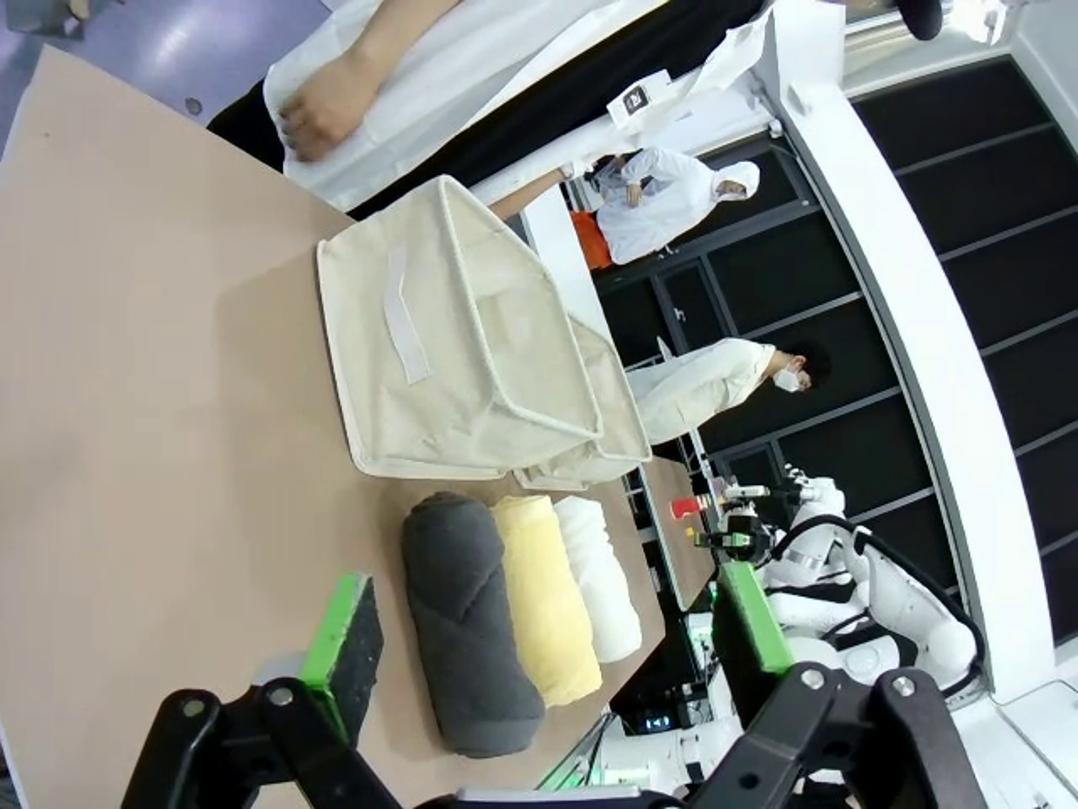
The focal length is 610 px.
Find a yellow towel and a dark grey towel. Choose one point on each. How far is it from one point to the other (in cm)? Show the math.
Yellow towel: at (551, 627), depth ≈ 56.8 cm
Dark grey towel: at (489, 707), depth ≈ 41.1 cm
Offset across the image ≈ 4.9 cm
Depth offset = 56.8 - 41.1 = 15.7 cm
Distance = √(offset across the image² + depth offset²) = √(4.9² + 15.7²) = 16.4 cm
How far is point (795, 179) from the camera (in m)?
3.93
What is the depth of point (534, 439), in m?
0.55
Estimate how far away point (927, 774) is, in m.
0.07
